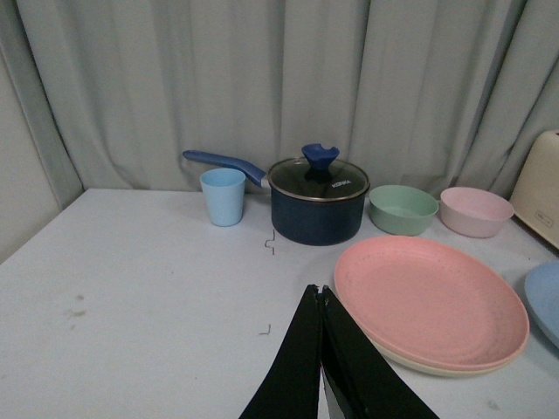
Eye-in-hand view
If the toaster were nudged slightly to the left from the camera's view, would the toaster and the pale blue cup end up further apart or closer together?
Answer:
closer together
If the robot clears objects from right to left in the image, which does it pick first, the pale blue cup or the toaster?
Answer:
the toaster
